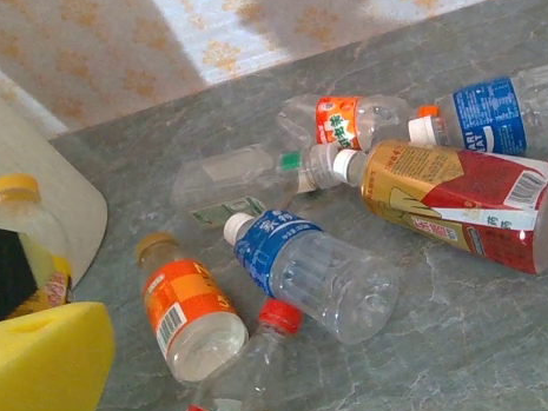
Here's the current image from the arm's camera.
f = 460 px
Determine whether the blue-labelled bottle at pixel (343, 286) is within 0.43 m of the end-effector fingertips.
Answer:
Yes.
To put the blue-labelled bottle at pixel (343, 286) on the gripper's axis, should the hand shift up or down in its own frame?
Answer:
down
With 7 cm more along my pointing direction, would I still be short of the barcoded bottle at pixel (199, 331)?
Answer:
Yes.
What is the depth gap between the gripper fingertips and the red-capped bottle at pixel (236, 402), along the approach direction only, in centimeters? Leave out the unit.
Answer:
12.1
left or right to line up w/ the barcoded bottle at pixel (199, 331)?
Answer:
left
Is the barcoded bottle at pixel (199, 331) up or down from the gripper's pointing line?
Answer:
down
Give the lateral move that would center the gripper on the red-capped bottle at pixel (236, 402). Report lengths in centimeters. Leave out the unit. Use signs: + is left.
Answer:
6.5
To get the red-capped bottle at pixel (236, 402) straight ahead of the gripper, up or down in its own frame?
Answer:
down
